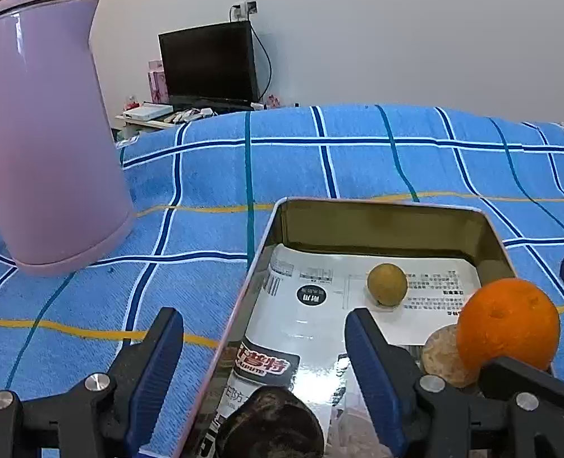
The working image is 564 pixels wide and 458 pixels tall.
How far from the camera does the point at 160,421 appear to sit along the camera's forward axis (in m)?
0.145

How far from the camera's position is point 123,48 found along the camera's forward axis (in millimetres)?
2456

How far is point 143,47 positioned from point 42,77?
264.1 cm

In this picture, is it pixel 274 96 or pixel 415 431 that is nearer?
pixel 415 431

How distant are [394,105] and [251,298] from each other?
0.312 metres

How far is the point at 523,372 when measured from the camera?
0.076 metres

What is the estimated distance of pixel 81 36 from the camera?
0.203m

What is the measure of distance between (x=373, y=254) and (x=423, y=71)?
4.287 ft

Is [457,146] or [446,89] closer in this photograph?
[457,146]

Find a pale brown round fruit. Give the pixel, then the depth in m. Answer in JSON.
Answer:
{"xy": [440, 355], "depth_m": 0.137}

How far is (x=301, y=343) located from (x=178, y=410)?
78 millimetres

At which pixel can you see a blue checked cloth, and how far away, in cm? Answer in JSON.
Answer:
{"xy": [235, 175], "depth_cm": 33.5}

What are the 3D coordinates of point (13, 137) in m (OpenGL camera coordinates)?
(-0.196, 0.067, -0.189)

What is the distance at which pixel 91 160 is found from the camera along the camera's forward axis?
0.244 meters

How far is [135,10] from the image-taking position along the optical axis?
2.141 m

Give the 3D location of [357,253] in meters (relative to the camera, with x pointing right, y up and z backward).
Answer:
(0.057, -0.019, -0.255)

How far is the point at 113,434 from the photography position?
0.059m

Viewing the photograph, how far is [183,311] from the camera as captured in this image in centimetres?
20.6

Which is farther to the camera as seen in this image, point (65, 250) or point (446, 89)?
point (446, 89)
